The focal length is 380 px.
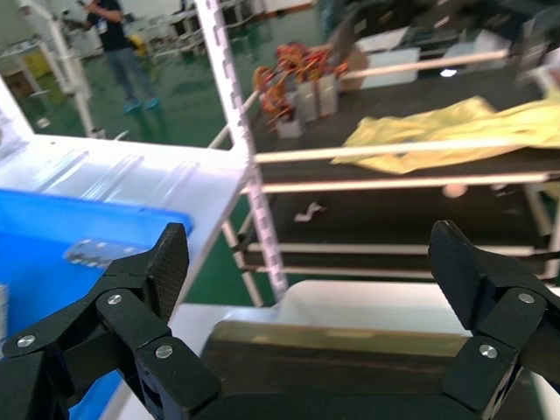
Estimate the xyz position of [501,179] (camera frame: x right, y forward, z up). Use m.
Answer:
(0.606, 1.027, 0.082)

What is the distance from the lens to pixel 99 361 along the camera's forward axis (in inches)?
4.03

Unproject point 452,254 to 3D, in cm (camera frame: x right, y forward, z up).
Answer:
(6.3, 13.8, -1.6)

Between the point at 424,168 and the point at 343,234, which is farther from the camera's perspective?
the point at 343,234

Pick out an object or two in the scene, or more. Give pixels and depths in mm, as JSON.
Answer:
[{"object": "black container", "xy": [333, 363], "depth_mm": 613}]

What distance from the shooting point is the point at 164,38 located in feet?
17.541

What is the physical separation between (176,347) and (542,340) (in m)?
0.094

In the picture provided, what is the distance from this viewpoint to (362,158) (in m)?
1.198

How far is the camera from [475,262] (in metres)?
0.122

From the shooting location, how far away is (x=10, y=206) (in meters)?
0.530

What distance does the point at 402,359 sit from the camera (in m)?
0.591

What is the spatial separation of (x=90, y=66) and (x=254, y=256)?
16.206 ft

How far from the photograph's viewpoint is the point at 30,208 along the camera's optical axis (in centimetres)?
52.0

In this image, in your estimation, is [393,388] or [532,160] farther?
[532,160]

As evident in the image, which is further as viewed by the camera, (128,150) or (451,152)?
(451,152)

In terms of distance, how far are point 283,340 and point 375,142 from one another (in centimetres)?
78.0

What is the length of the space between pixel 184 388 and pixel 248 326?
2.150ft

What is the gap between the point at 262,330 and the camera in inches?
27.19
